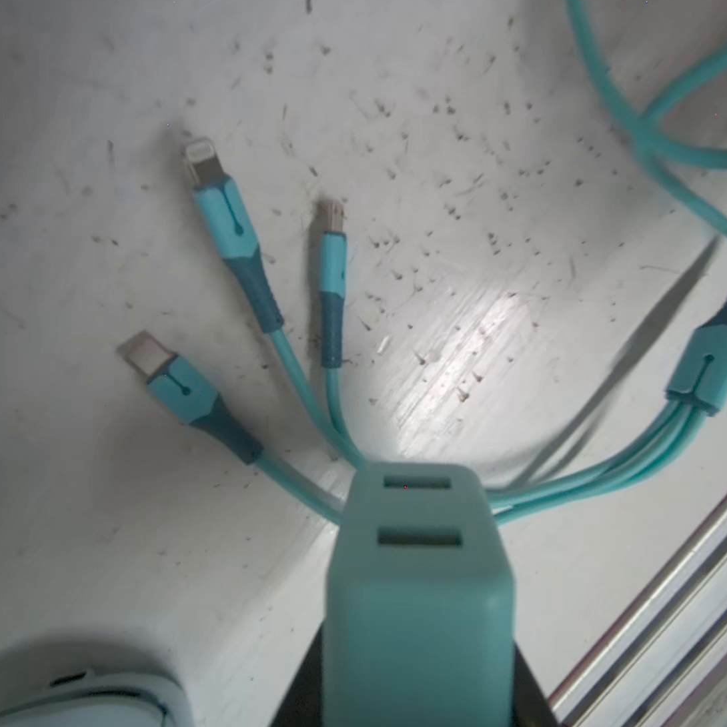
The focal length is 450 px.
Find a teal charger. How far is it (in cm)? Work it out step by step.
Position in the image: (419, 617)
Edges: (323, 626), (513, 626)
Span in the image = 513 − 323 = 190 px
Actual span ≈ 2.5 cm
Distance from the camera = focal length × actual span / span in the image = 450 × 2.5 / 190 = 5.9 cm
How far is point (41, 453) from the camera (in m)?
0.114
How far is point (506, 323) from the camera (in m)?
0.134
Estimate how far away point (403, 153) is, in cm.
11.5
